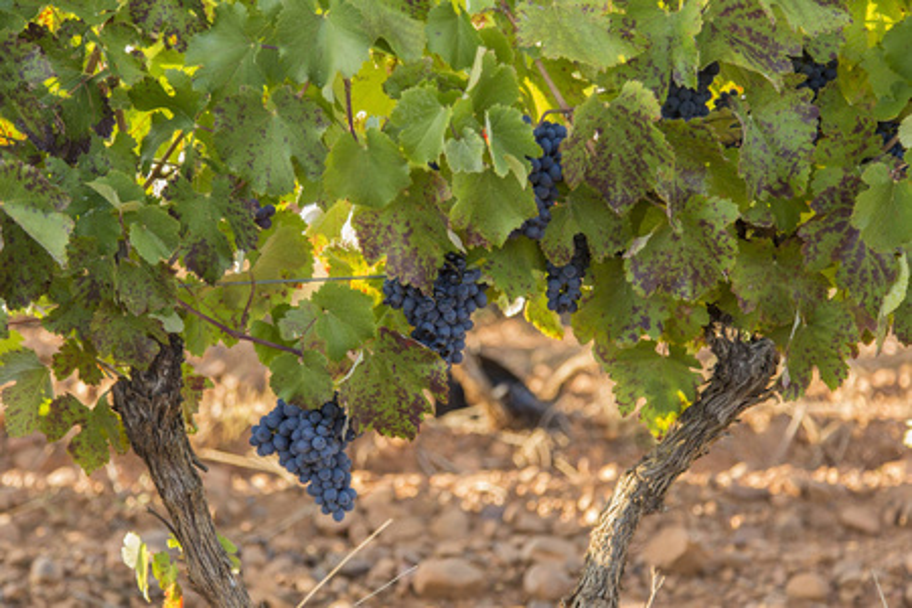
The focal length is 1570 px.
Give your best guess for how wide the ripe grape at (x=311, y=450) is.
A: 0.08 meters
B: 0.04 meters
A
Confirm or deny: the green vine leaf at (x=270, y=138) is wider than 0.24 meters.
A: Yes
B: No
B
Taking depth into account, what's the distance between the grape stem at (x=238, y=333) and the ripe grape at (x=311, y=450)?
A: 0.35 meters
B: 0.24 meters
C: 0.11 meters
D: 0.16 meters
D
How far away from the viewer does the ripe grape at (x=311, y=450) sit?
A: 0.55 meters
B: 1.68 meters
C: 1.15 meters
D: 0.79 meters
B
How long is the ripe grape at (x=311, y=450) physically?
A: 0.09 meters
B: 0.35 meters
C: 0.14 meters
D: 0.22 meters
C
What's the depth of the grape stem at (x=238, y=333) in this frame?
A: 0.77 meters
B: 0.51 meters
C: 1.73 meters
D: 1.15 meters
C
